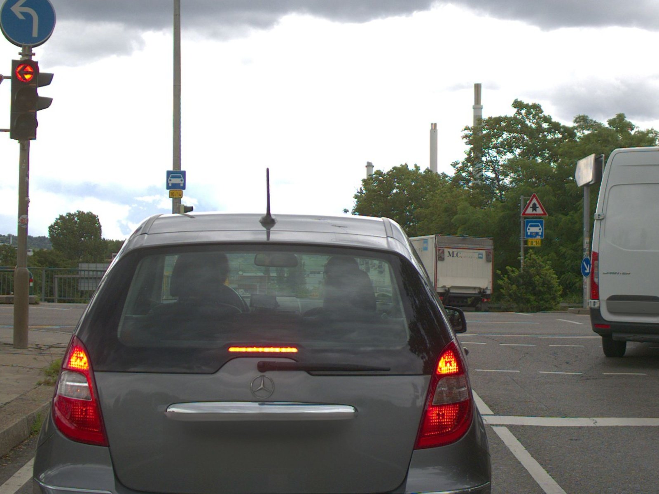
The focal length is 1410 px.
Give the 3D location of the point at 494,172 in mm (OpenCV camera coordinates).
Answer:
(8783, -3929, 75077)

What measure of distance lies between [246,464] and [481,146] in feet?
227

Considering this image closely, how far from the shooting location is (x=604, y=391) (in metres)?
13.8

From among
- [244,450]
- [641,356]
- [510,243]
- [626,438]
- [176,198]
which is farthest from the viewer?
[510,243]

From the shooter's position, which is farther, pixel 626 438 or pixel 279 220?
pixel 626 438

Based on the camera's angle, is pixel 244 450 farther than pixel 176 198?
No

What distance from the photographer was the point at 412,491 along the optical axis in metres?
5.09

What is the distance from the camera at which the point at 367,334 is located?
544cm

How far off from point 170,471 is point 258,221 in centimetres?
143

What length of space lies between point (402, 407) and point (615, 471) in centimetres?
436

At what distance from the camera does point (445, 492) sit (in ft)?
16.8

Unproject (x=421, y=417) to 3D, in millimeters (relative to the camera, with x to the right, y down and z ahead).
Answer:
(332, 610, 5085)

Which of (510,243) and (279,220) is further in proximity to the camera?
(510,243)

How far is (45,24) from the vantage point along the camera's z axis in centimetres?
1532

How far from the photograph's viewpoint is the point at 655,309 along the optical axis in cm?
1607

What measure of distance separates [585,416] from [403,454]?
7219 mm

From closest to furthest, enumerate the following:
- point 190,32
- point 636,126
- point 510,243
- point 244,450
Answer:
point 244,450 < point 190,32 < point 510,243 < point 636,126

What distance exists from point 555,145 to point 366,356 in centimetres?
6755

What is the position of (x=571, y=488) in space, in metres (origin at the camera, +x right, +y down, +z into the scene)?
(1.44, 1.43, 8.39)

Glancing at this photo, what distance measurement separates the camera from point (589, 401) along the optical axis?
1296cm

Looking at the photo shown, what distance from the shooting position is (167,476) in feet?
16.5

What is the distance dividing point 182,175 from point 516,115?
3371 cm

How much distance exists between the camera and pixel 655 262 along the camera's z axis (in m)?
16.0
